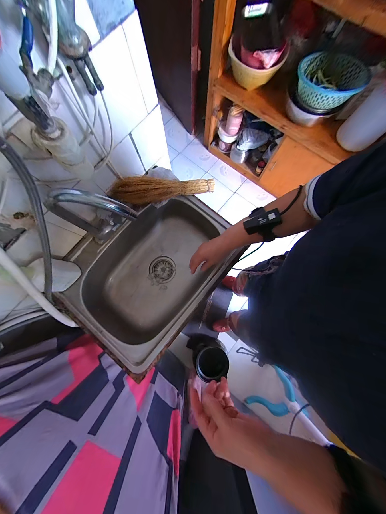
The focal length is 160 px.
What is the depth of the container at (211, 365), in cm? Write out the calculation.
Edges: (208, 340), (208, 383)
Physical size across the view: about 26.6 cm
Size in pixels = 383 - 340 = 43 px
Depth = focal length * physical size / size in pixels = 160 * 26.6 / 43 = 99.0 cm
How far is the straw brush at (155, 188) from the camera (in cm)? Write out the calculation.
Edges: (108, 193), (214, 184)
Physical size across the view: about 33.3 cm
Size in pixels = sqrt((214 - 108)^2 + (193 - 184)^2) = 106 px
Depth = focal length * physical size / size in pixels = 160 * 33.3 / 106 = 50.3 cm
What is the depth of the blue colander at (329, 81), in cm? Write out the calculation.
Edges: (296, 77), (371, 77)
Physical size across the view: about 33.5 cm
Size in pixels = 371 - 296 = 75 px
Depth = focal length * physical size / size in pixels = 160 * 33.5 / 75 = 71.5 cm
